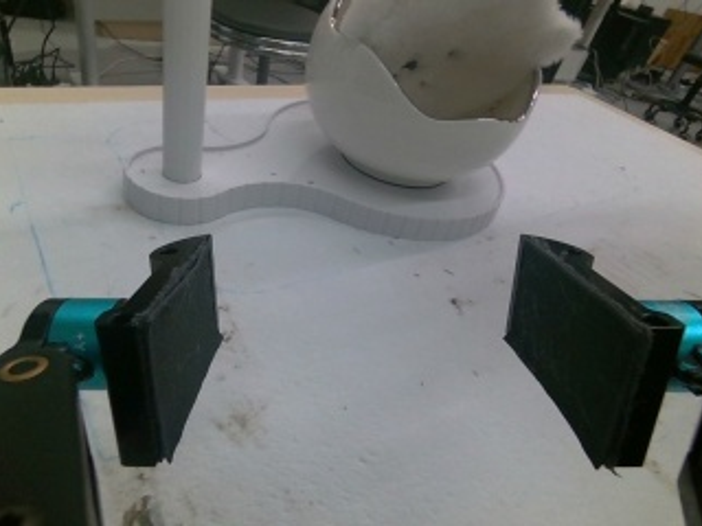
Between the spot at 439,314 and the spot at 180,305, the one lying at greater depth is the spot at 439,314.
Between the spot at 474,332 and the spot at 516,334, the one lying at greater depth is the spot at 474,332.
Between the spot at 569,165 and the spot at 582,408, the one lying at greater depth is the spot at 569,165.
The camera depth at the spot at 279,73 is 1852 mm.
Straight-line distance, the spot at 516,334 to the spot at 582,408: 31 mm.
distance from the spot at 474,332 to the spot at 439,314 is roughly 18 mm
